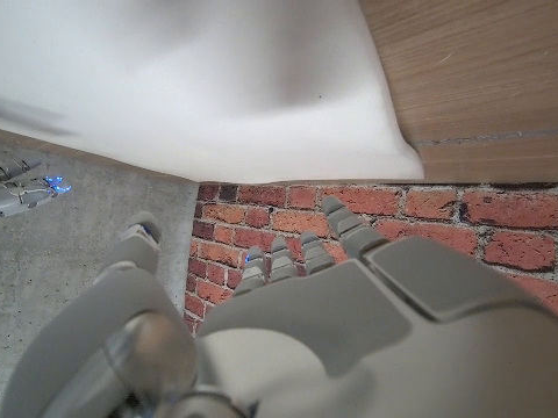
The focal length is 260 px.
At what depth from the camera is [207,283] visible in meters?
0.926

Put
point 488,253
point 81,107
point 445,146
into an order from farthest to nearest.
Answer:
point 488,253 > point 445,146 > point 81,107

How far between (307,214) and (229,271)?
33.7cm

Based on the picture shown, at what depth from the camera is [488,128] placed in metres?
0.320

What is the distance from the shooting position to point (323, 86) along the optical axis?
0.227 metres

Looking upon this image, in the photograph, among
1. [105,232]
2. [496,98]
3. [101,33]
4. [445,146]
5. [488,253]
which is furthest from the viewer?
[105,232]

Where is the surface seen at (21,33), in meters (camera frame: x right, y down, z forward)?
(-0.205, -0.130, 0.179)

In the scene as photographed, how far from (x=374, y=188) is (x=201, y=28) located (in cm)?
56.6

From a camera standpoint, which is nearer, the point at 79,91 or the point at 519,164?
the point at 79,91

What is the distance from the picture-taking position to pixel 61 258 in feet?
2.237

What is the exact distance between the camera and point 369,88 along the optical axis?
0.222 metres

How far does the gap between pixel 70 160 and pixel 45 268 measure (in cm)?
30.0

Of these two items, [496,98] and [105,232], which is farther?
[105,232]

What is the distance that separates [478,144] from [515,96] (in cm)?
11.6

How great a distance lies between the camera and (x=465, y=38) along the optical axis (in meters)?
0.187

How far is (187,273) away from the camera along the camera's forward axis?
0.986 m

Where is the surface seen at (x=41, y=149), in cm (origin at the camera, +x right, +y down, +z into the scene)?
(-63.5, -14.8, 60.4)

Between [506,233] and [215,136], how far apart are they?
54.5 centimetres

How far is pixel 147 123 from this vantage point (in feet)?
1.146

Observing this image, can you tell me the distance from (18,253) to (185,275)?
22.92 inches

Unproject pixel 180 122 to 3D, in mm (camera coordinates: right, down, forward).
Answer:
(-134, -108, 336)

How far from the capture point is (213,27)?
0.554 feet

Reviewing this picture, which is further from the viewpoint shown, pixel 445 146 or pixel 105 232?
pixel 105 232
